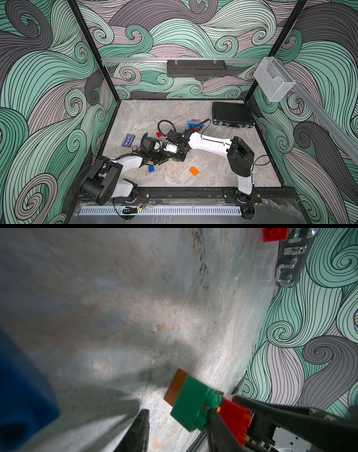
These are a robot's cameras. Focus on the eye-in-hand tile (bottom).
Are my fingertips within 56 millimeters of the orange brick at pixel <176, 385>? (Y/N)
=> Y
